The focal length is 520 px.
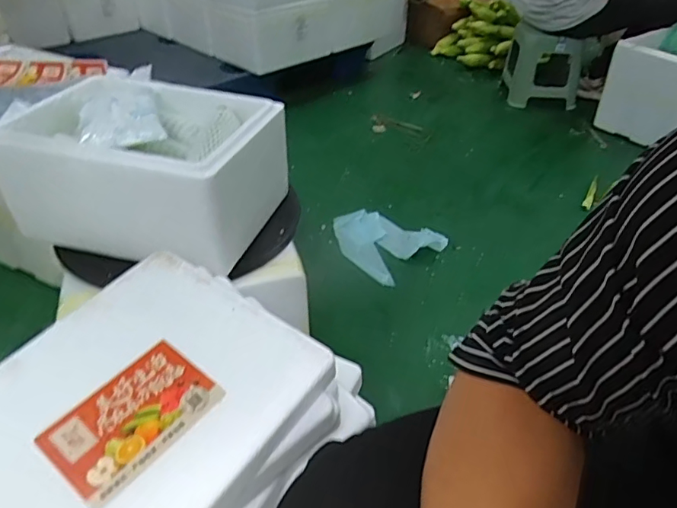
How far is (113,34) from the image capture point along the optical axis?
80.02 inches

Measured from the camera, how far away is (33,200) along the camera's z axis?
777 mm

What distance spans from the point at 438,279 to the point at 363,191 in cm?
38.2

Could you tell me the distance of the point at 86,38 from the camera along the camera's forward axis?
204.0 centimetres

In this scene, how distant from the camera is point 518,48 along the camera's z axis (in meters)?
1.943

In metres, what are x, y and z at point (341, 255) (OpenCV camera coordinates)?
(0.011, 0.003, 1.222)

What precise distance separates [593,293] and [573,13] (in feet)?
5.717

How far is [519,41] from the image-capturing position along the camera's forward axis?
1.925 metres

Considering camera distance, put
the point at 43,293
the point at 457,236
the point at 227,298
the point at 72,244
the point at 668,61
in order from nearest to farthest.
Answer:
the point at 227,298 < the point at 72,244 < the point at 43,293 < the point at 457,236 < the point at 668,61

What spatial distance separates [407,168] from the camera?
5.632ft

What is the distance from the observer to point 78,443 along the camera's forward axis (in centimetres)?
46.3

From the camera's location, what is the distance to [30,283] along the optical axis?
1.155 m

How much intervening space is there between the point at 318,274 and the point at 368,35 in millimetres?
1358

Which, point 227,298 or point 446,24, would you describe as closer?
point 227,298

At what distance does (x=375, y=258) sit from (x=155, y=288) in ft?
2.320

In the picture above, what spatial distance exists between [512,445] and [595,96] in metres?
2.040

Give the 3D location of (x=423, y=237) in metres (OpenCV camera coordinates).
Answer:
(0.215, -0.042, 1.271)

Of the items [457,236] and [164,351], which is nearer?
[164,351]

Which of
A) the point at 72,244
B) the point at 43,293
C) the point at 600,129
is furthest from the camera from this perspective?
the point at 600,129

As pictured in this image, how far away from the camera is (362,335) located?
3.398 feet

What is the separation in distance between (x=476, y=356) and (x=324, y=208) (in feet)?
3.572

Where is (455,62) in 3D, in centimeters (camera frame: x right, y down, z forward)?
(54.4, -88.6, 234.0)

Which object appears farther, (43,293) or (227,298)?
(43,293)
